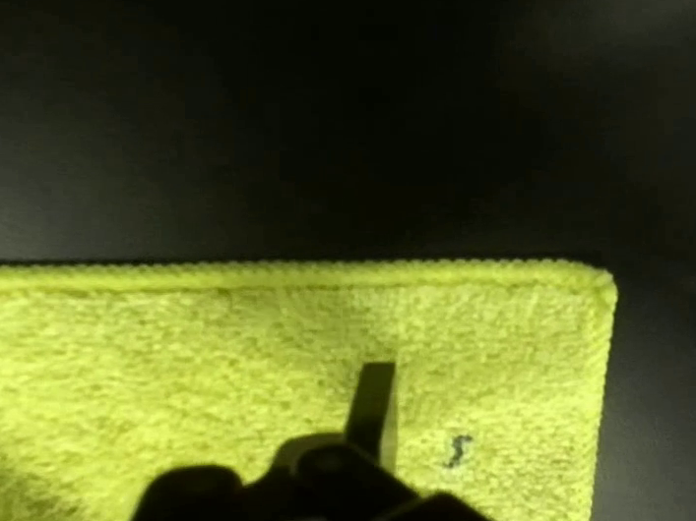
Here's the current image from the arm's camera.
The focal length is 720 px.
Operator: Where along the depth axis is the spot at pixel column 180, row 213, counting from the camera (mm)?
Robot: roughly 159 mm
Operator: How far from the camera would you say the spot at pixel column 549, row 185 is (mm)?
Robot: roughly 154 mm
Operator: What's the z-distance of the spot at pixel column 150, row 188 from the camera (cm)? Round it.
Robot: roughly 16 cm
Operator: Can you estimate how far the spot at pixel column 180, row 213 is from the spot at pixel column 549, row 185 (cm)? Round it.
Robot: roughly 8 cm
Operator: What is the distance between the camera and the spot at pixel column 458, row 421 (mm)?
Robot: roughly 165 mm
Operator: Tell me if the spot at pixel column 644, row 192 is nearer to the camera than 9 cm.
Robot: no
